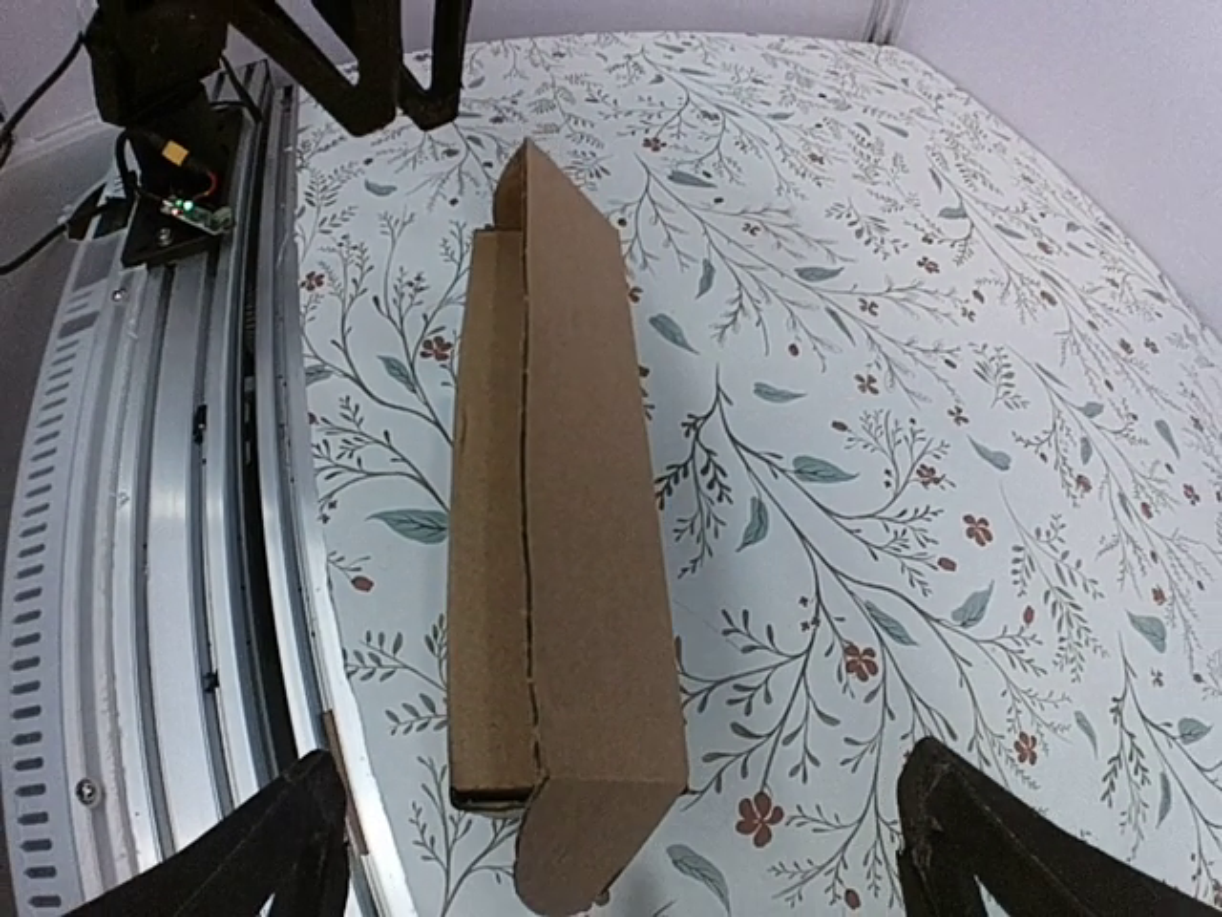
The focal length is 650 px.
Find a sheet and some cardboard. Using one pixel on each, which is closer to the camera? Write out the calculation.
Sheet: pixel (930, 396), depth ≈ 31.7 cm
Cardboard: pixel (566, 717), depth ≈ 10.0 cm
Comparison: 10.0 < 31.7
Closer to the camera: cardboard
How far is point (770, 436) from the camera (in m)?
0.292
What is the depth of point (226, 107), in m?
0.415
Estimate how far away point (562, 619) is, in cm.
11.2
